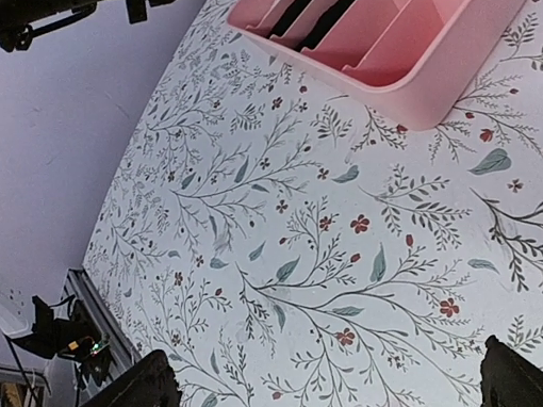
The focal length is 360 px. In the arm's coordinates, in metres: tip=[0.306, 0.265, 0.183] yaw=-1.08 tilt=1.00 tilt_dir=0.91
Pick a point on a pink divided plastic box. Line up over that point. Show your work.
Pink divided plastic box: pixel (410, 44)
Where the gripper would land: (461, 346)
Gap right in the picture ~ 0.007 m (measured in the arm's xy plane; from this camera angle, the point appears left of the landing spot)
Gap up in the picture ~ 0.245 m
Picture right, in the arm's axes = (cos(yaw), sin(yaw)) = (cos(-1.08), sin(-1.08)) = (0.471, -0.882)
Picture up, in the arm's axes = (-sin(yaw), cos(yaw)) = (0.882, 0.471)
Move = gap right * picture right + gap up * picture up = 0.007 * (0.471, -0.882) + 0.245 * (0.882, 0.471) = (0.219, 0.109) m
Target = tip + move = (0.306, 0.265) + (0.219, 0.109) = (0.525, 0.374) m
Length of the move = sqrt(0.219**2 + 0.109**2) = 0.245 m
Lined up before moving (within 0.02 m)? 0.245 >= 0.02, so no
